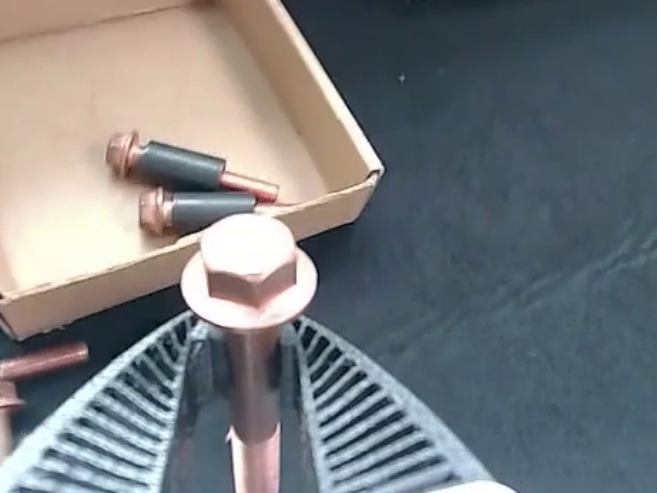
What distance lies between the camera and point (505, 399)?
0.277 meters

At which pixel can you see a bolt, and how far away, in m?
(247, 278), 0.103 m

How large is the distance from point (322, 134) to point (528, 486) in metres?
0.170

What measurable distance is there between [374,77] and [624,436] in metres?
0.212

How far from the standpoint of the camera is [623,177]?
0.351 m

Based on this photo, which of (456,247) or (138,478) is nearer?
(138,478)

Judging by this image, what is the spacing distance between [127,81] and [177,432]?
249 millimetres

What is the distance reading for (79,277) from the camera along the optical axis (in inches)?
8.82

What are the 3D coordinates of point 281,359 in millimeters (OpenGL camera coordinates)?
(-9, -21, -120)

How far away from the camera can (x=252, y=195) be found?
0.282 metres

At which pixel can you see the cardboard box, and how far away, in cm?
(304, 71), 29.1 cm

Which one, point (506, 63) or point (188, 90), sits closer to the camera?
point (188, 90)

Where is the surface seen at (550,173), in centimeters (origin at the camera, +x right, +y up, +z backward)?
(11.8, 3.9, -34.2)

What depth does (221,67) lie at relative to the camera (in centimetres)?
32.2

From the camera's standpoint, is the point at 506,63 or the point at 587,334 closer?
the point at 587,334

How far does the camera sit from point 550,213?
32.9cm

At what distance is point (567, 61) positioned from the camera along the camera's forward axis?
1.268 ft

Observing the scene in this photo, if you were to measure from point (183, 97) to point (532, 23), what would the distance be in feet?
0.737

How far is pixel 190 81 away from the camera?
12.39 inches
